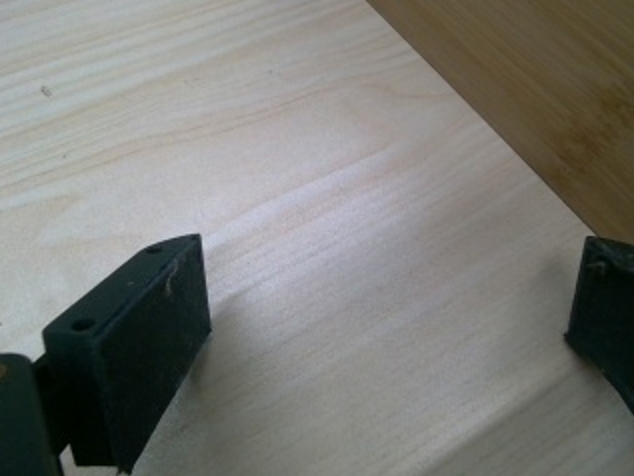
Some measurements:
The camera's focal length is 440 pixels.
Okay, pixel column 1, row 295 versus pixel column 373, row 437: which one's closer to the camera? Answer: Pixel column 373, row 437, I think.
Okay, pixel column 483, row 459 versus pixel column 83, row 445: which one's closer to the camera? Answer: Pixel column 83, row 445, I think.
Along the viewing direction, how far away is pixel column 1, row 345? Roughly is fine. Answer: About 10 cm.
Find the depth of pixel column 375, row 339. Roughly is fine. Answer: Pixel column 375, row 339 sits about 10 cm away.
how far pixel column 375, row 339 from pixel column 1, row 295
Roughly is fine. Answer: Roughly 9 cm.
